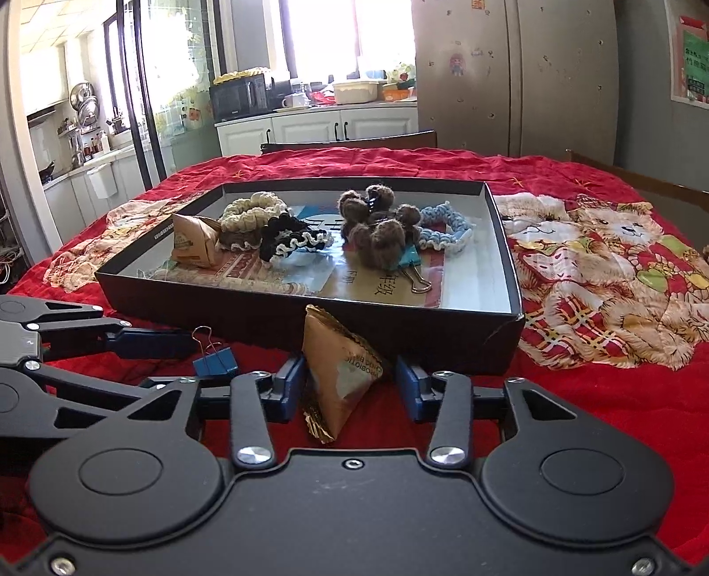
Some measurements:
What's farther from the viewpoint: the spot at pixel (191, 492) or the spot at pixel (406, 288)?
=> It would be the spot at pixel (406, 288).
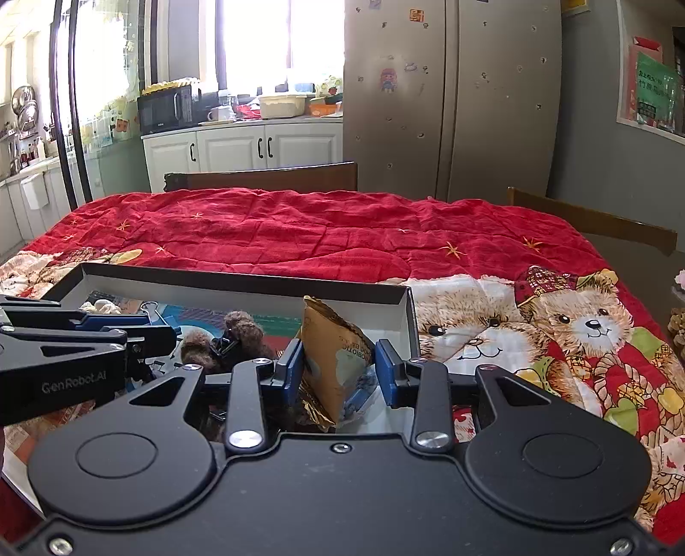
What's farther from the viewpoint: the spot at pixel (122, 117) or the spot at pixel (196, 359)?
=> It would be the spot at pixel (122, 117).
